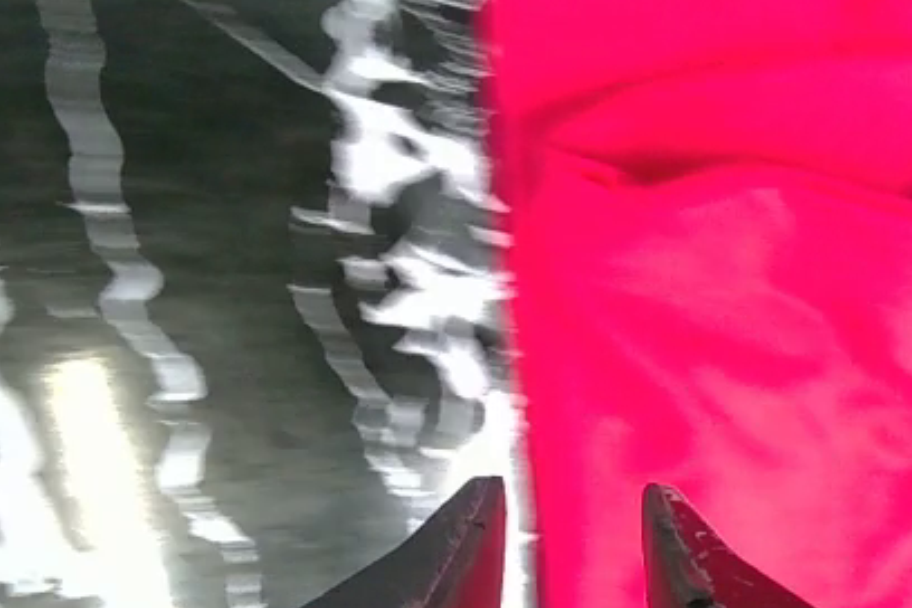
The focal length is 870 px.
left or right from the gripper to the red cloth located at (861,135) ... Right.
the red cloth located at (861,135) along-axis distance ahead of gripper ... 4.1in.
